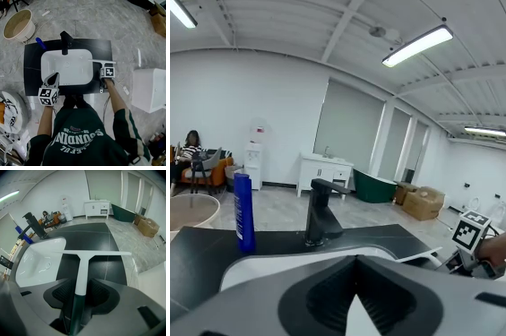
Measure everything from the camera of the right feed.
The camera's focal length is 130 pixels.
**Question:** Report the depth value at the squeegee located at [420, 254].
A) 0.32 meters
B) 3.07 meters
C) 1.44 meters
D) 0.68 meters
**Answer:** A

**Question:** the camera and the surface at [351, 232] less than 0.99 meters apart?
A) No
B) Yes
**Answer:** B

**Question:** From the camera, how far is the surface at [319, 85]?
A) 1.32 meters
B) 3.78 meters
C) 2.66 meters
D) 1.88 meters
**Answer:** C

**Question:** Next, the distance between the surface at [459, 106] and the squeegee located at [420, 254].
A) 3.90 meters
B) 0.81 meters
C) 1.78 meters
**Answer:** A

